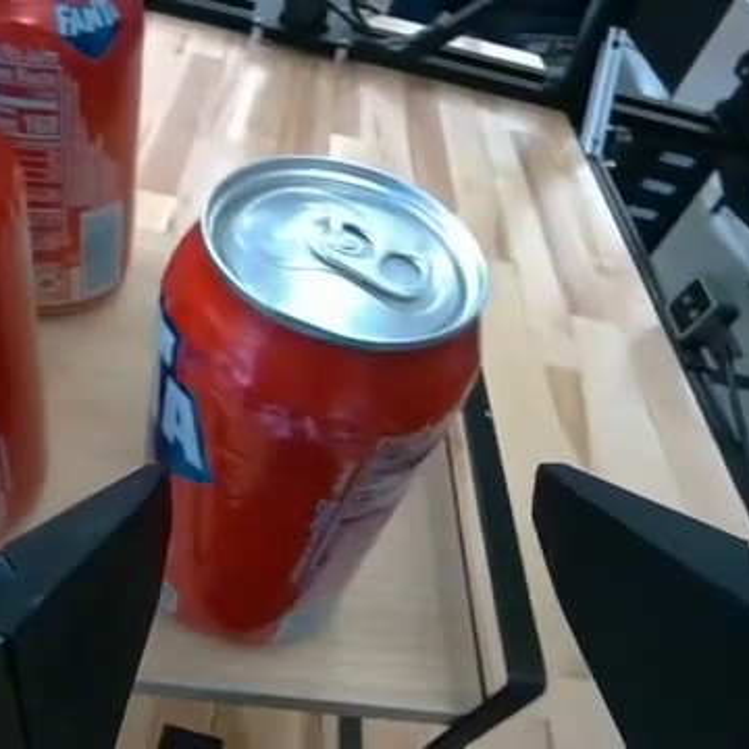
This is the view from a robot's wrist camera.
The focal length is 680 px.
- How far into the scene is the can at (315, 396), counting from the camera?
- That's 11.5 centimeters.
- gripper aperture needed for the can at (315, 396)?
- 5.8 centimeters
